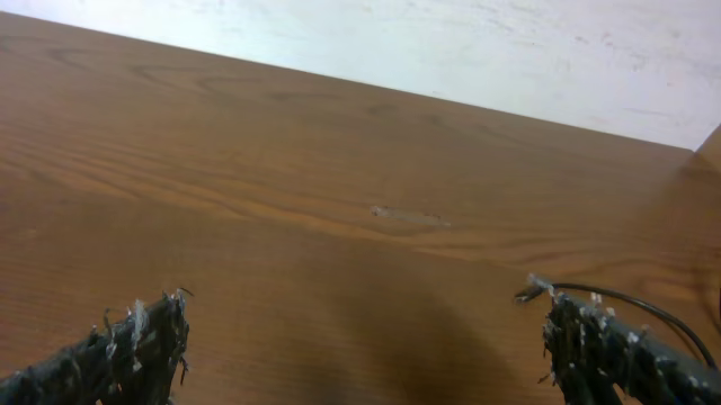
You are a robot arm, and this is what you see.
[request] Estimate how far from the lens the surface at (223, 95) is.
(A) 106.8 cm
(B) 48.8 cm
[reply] B
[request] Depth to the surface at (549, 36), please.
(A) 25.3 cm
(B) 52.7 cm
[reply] B
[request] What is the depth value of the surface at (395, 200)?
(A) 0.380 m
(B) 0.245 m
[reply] A
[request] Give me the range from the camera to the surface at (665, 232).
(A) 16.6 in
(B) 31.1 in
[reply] A
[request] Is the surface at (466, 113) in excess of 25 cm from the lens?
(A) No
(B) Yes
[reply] B
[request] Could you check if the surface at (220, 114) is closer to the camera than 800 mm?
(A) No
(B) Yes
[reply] B
